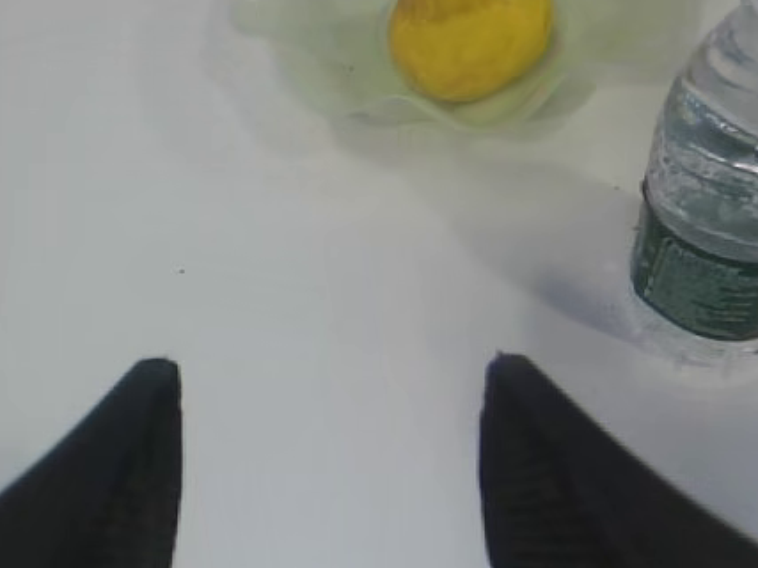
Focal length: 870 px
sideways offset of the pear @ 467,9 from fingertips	6.2 cm right
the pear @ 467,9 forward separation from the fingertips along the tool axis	27.4 cm
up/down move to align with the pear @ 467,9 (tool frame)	1.1 cm up
